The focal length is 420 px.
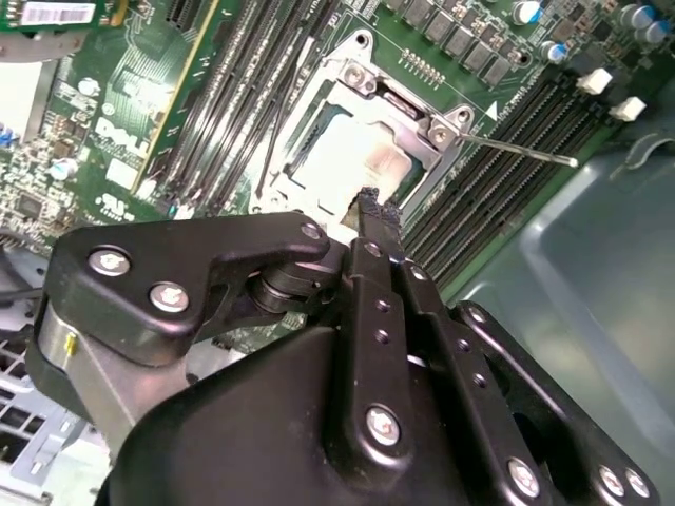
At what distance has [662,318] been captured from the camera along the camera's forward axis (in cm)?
13.4

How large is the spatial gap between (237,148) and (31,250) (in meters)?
0.140

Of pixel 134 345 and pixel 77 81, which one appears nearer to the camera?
pixel 134 345

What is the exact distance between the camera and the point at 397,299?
99 mm

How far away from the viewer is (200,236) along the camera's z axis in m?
0.089

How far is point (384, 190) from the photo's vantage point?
0.656ft

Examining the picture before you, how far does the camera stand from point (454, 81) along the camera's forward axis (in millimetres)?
181

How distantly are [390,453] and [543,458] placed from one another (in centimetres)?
5.3

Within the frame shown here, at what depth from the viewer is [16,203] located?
0.220 metres

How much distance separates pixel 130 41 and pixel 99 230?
5.57 inches

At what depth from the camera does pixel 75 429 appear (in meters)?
0.199

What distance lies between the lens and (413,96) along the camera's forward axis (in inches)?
7.13

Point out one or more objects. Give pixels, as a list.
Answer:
- thin metal locking lever (519,151)

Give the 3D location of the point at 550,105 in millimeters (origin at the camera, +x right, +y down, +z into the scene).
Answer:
(94, -64, 182)

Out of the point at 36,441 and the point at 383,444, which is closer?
the point at 383,444

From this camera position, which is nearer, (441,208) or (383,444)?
(383,444)

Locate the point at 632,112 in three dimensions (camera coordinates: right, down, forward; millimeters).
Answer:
(120, -56, 168)

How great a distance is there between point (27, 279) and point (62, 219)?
0.055m
